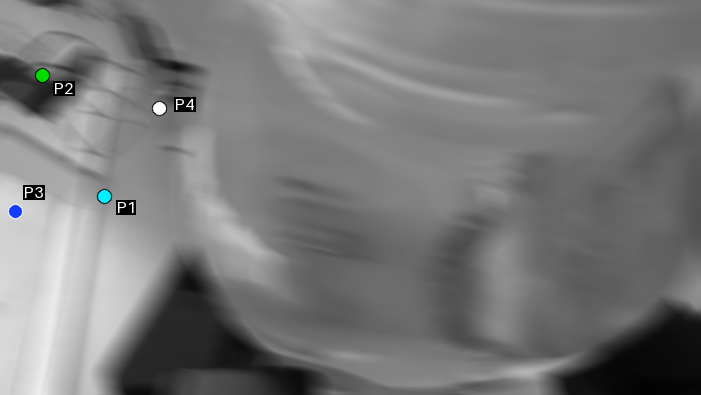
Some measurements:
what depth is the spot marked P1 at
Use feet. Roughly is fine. About 7 feet.
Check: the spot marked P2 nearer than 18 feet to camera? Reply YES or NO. YES.
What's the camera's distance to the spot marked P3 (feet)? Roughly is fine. About 9 feet.
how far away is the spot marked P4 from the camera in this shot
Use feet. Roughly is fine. About 8 feet.
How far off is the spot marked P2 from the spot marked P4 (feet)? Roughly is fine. About 2 feet.
